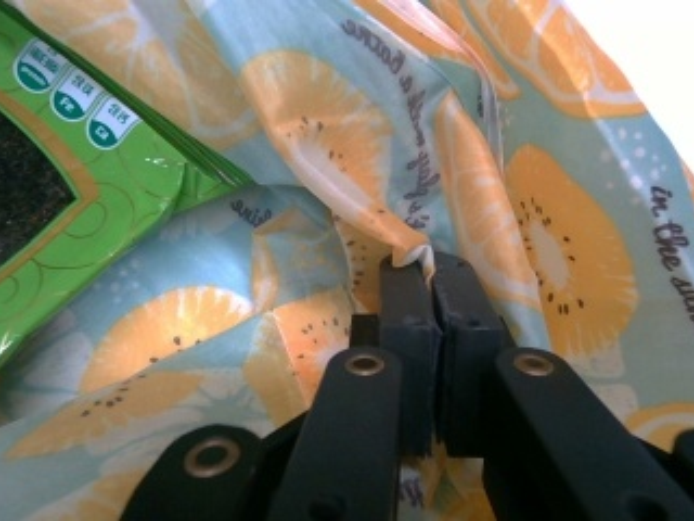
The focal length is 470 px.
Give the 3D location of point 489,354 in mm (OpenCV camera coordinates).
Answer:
(22, 14, 71)

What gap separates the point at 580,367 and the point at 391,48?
0.221 feet

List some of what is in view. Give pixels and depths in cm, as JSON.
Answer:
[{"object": "printed bag", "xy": [571, 218], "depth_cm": 8.8}]

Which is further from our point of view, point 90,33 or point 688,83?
point 688,83

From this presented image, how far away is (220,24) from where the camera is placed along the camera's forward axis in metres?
0.080

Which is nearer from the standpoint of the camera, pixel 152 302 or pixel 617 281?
pixel 617 281

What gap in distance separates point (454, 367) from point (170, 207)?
6.4 cm

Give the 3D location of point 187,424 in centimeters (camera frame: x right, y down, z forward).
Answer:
(-2.5, 2.6, 7.7)

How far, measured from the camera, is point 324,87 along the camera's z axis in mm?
84

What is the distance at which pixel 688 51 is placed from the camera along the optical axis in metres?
0.137

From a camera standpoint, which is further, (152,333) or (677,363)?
(152,333)

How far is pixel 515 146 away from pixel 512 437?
0.049 metres

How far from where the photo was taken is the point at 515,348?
0.069 metres

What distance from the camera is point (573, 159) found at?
0.084 meters

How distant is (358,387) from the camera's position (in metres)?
0.062

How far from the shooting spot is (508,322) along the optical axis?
85mm

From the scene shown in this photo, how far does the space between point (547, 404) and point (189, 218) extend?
86 mm

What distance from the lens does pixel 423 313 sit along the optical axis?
7.4 cm
